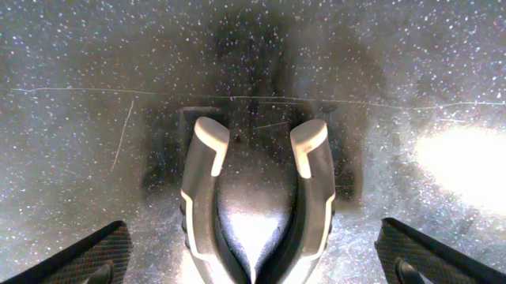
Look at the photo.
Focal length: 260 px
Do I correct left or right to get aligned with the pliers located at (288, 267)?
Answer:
Right.
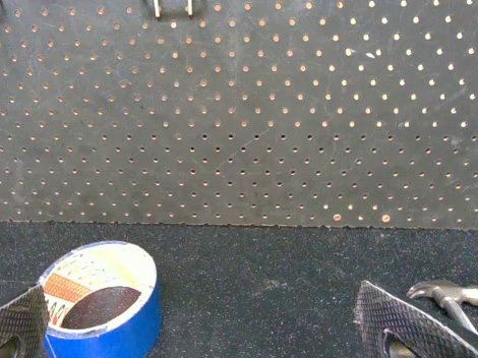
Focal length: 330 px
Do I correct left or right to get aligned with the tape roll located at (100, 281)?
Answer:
Left.
